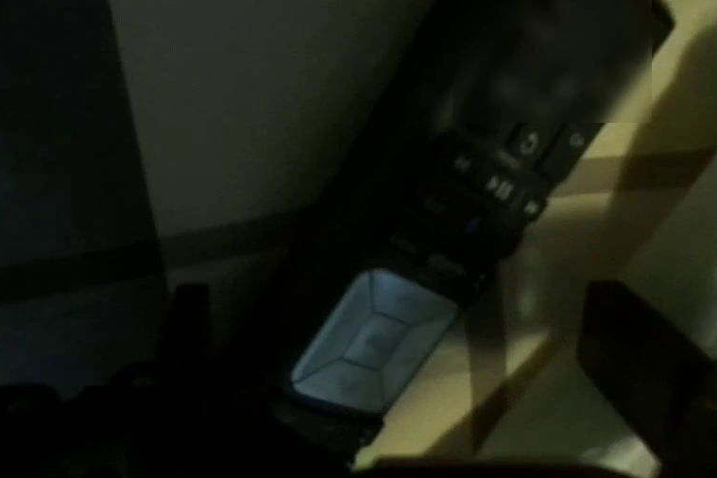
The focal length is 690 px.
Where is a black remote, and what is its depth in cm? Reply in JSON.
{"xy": [546, 25], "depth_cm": 13.0}
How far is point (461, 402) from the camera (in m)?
0.178
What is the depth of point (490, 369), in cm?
17.6
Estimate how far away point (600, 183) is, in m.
0.163
